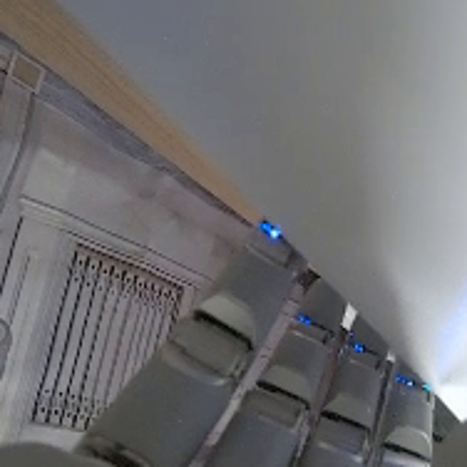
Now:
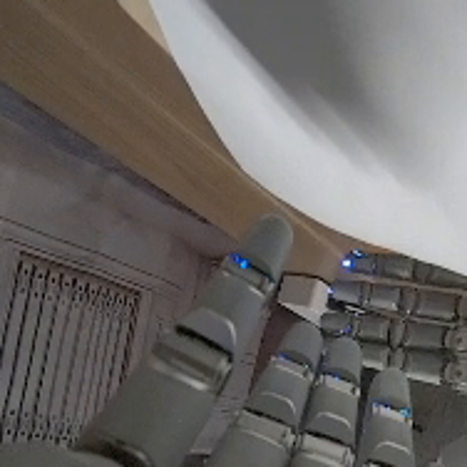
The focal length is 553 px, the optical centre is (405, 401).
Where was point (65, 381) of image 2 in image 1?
[110, 367]
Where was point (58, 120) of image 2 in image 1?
[118, 122]
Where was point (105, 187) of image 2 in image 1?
[157, 186]
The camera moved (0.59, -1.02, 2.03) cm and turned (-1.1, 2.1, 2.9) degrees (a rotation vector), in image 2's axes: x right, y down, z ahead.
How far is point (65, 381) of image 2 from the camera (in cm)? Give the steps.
Match in image 1: (110, 367)
Lens distortion: small
Corrected for the turn = (110, 367) rotated by (1.1, -2.1, -2.9) degrees = (81, 371)
Parallax in x = 81 − 65 = 16 px
Pixels from centre = 81 − 405 = -324 px
Depth = (focal length × move right − pixels from centre × move ahead) ÷ parallax = (553 × 0.59 − (-324) × 2.03) ÷ 16 = (326.27 − (-657.72)) ÷ 16 = 983.99 ÷ 16 = 61.5 cm
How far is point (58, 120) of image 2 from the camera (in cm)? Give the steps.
Match in image 1: (118, 122)
Lens distortion: small, but non-square pixels can throw off triangulation
Estimated depth ≈ 56.2 cm
